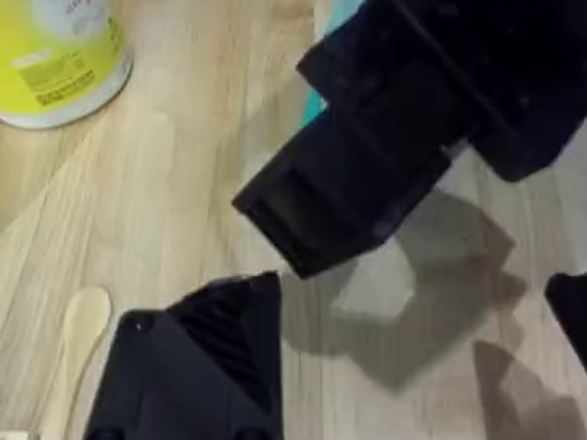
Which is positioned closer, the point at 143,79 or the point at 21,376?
the point at 21,376

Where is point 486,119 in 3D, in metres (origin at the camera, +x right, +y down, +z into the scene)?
(0.052, -0.027, 0.160)

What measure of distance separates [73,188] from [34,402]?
0.132 metres

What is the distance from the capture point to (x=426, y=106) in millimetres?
167

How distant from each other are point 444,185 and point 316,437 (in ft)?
0.528

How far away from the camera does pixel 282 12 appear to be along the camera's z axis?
1.400ft

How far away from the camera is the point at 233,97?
391 mm

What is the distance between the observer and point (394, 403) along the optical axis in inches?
11.21

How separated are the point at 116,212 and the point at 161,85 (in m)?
0.101

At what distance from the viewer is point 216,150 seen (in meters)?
0.370

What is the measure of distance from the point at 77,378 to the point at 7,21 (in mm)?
193

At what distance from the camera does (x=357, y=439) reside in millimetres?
278

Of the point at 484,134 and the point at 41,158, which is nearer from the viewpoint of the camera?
the point at 484,134

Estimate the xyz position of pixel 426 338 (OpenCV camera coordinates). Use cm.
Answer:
(6.9, 6.1, 30.0)

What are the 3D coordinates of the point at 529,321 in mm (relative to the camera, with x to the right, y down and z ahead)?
(121, 52, 300)

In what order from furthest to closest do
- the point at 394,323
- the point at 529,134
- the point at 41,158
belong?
the point at 41,158 → the point at 394,323 → the point at 529,134

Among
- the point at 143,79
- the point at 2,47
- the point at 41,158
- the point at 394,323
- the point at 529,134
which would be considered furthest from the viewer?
the point at 143,79

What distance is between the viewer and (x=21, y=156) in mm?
381

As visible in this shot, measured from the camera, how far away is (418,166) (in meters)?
0.170

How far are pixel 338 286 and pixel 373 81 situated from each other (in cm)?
16.8

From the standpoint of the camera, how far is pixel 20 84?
350 millimetres
